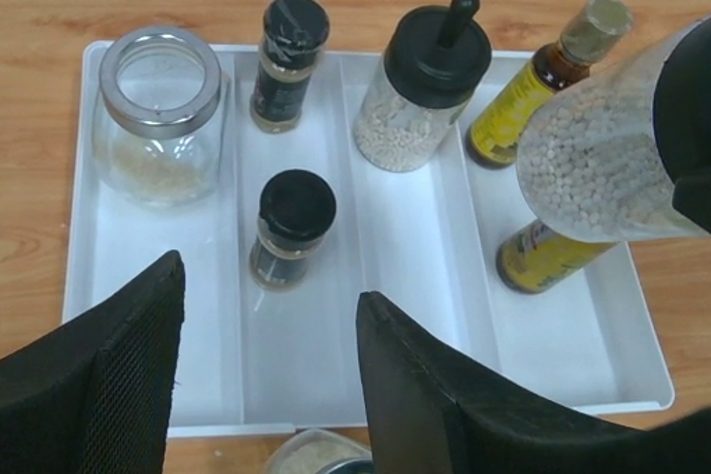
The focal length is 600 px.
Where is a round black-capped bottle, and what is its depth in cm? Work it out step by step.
Pixel: (296, 20)
Edges: (259, 59), (314, 68)
Apparent span = √((314 − 259)² + (68 − 59)²) = 56 px
Actual span ≈ 3.6 cm
Depth = focal length × actual span / apparent span = 600 × 3.6 / 56 = 38.6 cm
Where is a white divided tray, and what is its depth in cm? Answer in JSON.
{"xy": [266, 378], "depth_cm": 38.6}
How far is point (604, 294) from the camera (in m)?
0.43
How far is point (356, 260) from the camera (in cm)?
42.3
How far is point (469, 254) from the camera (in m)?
0.43
